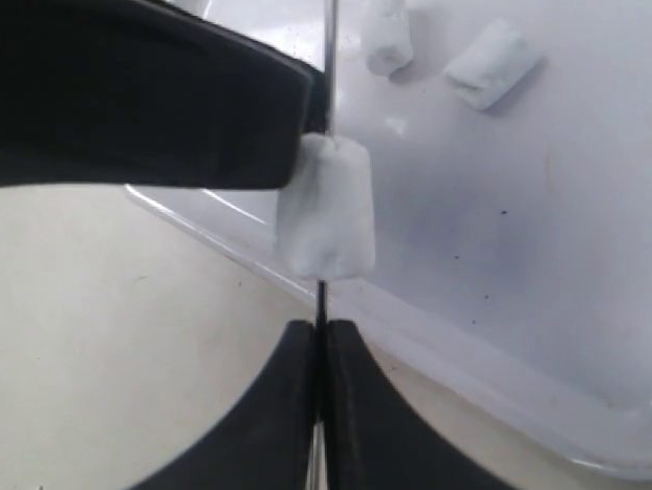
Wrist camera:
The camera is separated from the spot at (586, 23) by 17.0 cm.
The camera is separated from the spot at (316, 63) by 21.7 cm.
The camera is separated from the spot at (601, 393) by 16.1 cm.
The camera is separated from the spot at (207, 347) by 23.4 cm.
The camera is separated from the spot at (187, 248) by 24.4 cm.
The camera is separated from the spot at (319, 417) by 11.0 cm.
